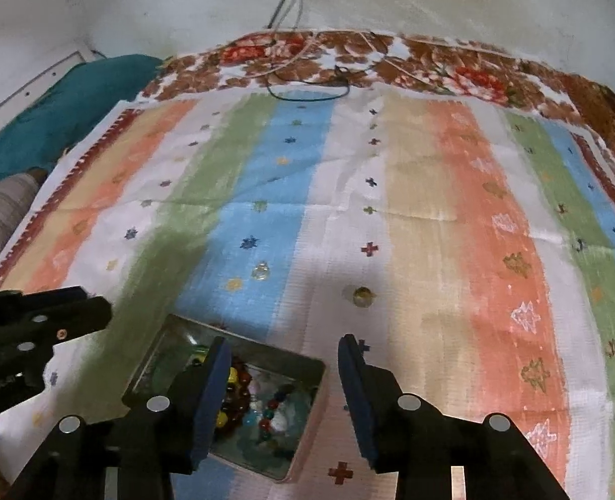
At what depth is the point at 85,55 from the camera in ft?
2.690

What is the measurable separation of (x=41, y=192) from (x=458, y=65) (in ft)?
3.561

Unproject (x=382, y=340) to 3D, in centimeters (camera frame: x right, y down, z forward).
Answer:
(7.0, 8.2, 27.2)

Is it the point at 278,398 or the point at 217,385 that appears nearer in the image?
the point at 217,385

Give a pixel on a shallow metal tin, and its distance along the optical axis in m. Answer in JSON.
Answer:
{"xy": [307, 370], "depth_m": 0.220}

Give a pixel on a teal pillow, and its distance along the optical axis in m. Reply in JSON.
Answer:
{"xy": [63, 109], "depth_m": 0.591}

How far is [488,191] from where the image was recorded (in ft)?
1.293

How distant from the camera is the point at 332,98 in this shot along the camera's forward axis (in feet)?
1.988

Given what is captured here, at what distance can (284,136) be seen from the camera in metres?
0.518

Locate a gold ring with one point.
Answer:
(360, 294)

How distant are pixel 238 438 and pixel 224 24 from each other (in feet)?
3.586

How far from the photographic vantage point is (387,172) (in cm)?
42.4

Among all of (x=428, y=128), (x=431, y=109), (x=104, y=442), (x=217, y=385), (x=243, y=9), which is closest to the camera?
(x=104, y=442)

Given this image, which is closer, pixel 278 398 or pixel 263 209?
pixel 278 398

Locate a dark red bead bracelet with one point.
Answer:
(236,398)

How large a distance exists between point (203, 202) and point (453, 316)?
35.5 centimetres

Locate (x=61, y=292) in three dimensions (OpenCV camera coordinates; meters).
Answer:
(-0.144, 0.022, 0.139)

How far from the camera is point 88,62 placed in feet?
2.681

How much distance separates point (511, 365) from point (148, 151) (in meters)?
0.680

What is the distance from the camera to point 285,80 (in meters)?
0.695

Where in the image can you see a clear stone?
(261, 270)

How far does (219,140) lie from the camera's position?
1.746 feet

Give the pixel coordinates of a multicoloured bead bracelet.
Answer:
[272,407]
